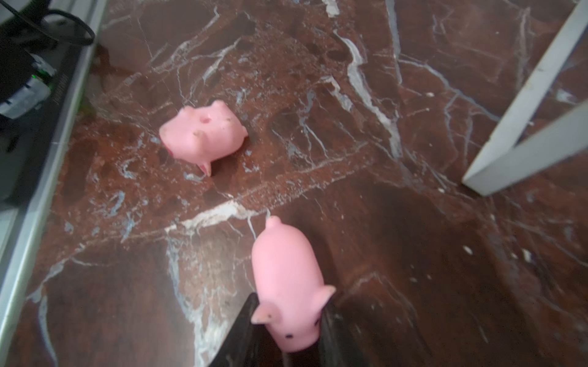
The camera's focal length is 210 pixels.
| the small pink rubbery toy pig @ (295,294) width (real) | 1 inch |
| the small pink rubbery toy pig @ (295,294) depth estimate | 3 inches |
